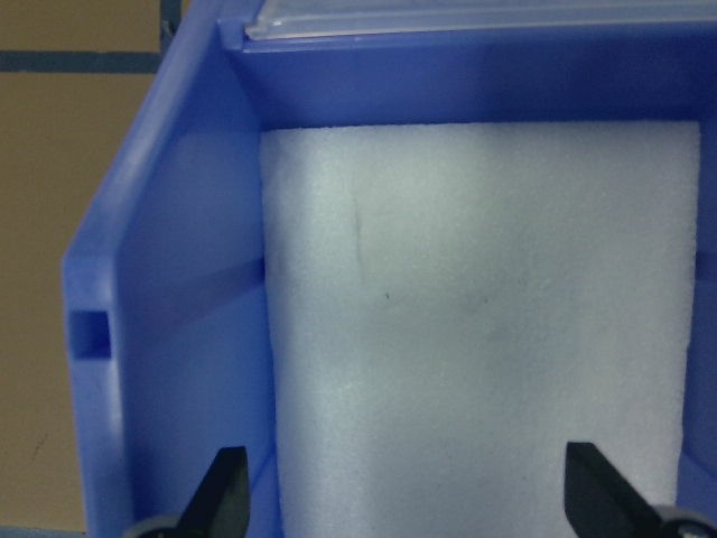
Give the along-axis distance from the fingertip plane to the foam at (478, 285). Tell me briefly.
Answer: About 60 mm.
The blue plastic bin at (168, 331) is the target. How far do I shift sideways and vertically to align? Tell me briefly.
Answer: Go 65 mm left and 43 mm up.
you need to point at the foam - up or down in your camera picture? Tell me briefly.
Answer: I'd say up.
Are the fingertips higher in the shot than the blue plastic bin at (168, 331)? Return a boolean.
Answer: False.
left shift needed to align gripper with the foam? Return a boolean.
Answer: false
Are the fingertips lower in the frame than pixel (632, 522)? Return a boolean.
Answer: False.
